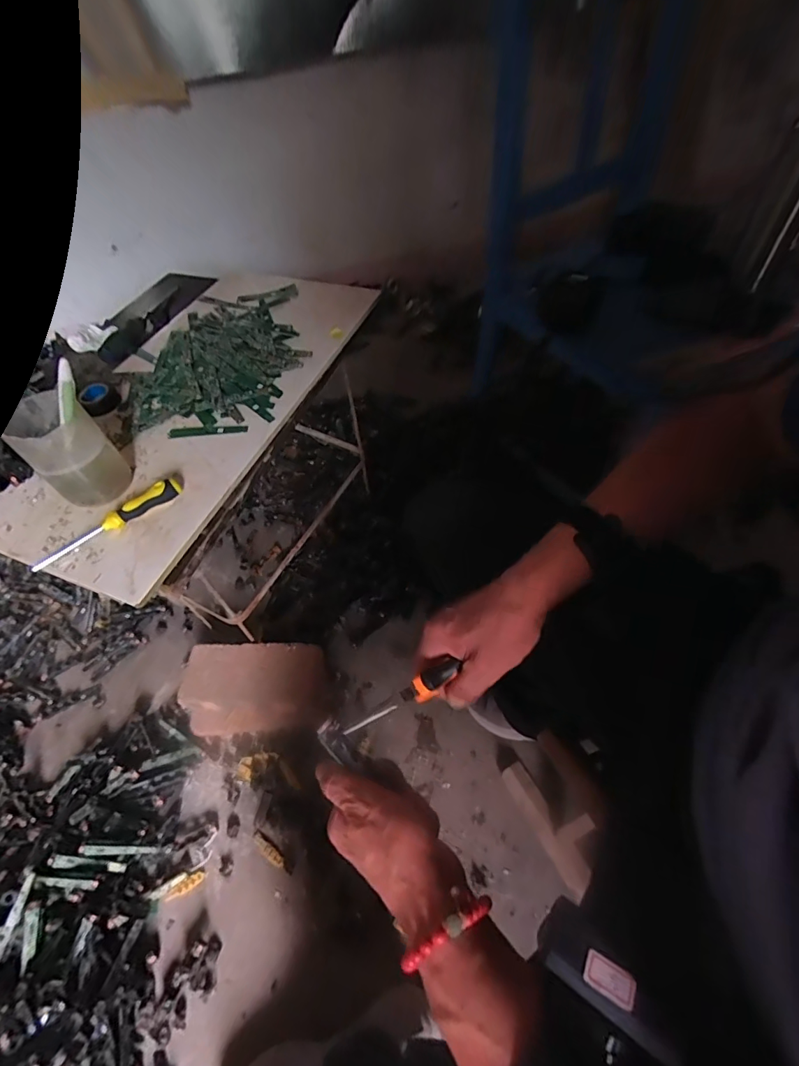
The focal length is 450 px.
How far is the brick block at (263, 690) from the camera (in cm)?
77.8
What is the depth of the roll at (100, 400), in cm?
60.6
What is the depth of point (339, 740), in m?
0.321
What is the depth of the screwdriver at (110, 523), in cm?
47.8
